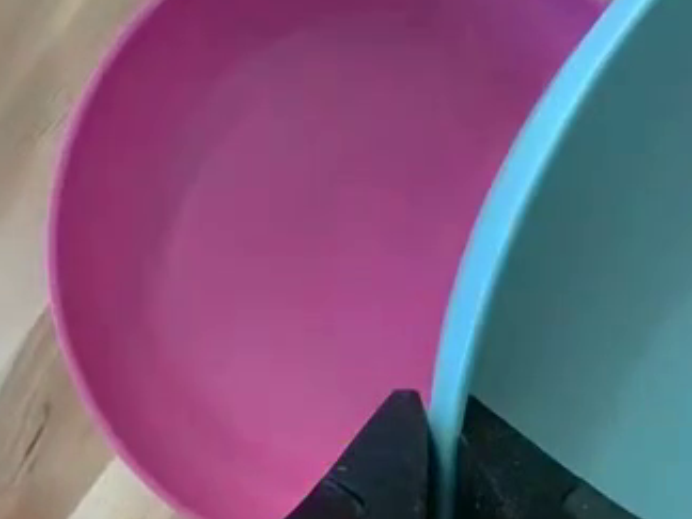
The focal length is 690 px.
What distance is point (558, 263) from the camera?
10.8 centimetres

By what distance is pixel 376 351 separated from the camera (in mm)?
230

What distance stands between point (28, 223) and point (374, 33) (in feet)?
0.394

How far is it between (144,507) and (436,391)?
0.164 m

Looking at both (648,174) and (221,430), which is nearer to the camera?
(648,174)

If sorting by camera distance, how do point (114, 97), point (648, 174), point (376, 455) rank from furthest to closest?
point (114, 97) > point (648, 174) > point (376, 455)

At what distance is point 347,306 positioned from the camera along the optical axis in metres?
0.227

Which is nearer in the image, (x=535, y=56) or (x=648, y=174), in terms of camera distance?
(x=648, y=174)

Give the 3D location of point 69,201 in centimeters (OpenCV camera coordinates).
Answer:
(-7.5, -1.5, 19.2)

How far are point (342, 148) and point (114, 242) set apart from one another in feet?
0.247

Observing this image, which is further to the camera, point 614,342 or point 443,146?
point 443,146

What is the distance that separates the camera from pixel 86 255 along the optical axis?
198 mm

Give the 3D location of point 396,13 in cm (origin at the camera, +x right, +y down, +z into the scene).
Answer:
(1.6, -7.6, 21.9)

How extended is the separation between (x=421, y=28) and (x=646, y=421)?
14.4 cm

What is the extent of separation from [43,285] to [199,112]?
0.071 metres

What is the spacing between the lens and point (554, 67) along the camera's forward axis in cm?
22.5

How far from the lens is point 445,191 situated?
230 mm

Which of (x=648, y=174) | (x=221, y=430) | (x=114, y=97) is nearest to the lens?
(x=648, y=174)

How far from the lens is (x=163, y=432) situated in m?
0.208

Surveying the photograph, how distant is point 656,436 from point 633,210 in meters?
0.047

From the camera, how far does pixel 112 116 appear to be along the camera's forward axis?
196 millimetres

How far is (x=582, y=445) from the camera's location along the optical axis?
0.395 feet

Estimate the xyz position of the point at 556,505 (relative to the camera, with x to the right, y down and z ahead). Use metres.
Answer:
(0.021, 0.025, 0.067)
